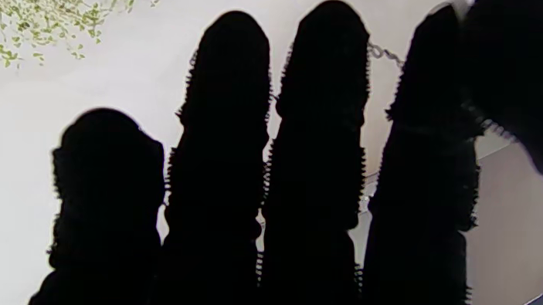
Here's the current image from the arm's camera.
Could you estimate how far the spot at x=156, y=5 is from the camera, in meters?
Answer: 0.539 m
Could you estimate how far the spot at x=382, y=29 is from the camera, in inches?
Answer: 24.4 in
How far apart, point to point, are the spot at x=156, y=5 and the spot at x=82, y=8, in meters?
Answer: 0.088 m
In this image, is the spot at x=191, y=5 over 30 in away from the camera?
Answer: No
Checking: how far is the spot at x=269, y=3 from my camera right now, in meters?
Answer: 0.572 m
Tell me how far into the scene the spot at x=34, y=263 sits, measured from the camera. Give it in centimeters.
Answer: 65.1 cm
